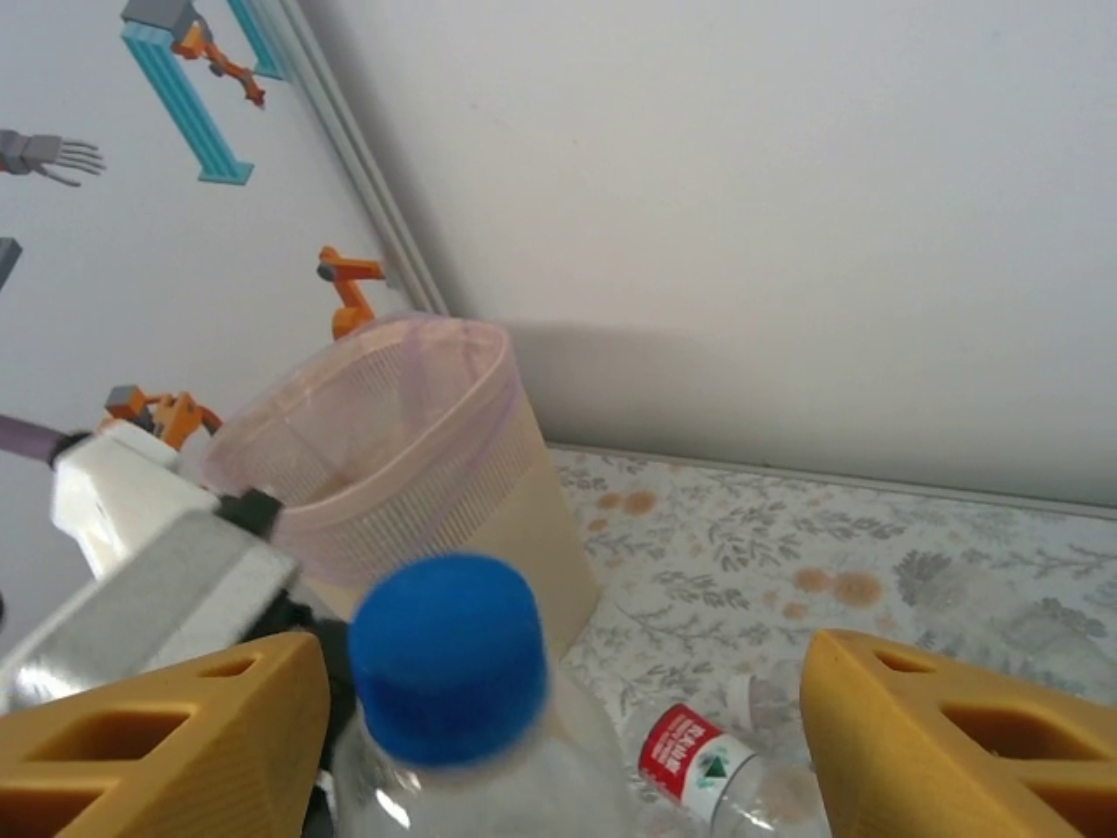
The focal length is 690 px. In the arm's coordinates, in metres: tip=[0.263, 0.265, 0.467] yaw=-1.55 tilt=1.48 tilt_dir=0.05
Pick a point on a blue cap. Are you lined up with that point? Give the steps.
Blue cap: at (445, 655)
Where the gripper would land, going straight down: below the picture
Error right in the picture ≈ -0.018 m
Error up in the picture ≈ 0.005 m
Picture right, in the arm's axes = (cos(yaw), sin(yaw)) = (cos(-1.55), sin(-1.55)) = (0.021, -1.000)
Picture up, in the arm's axes = (-sin(yaw), cos(yaw)) = (1.000, 0.021)
Move = error right × picture right + error up × picture up = -0.018 × (0.021, -1.000) + 0.005 × (1.000, 0.021) = (0.005, 0.018) m
Goal = tip + move = (0.263, 0.265) + (0.005, 0.018) = (0.268, 0.283) m
Length of the move = √(0.005² + 0.018²) = 0.019 m
Lined up (within 0.02 m)? 0.019 < 0.02, so yes
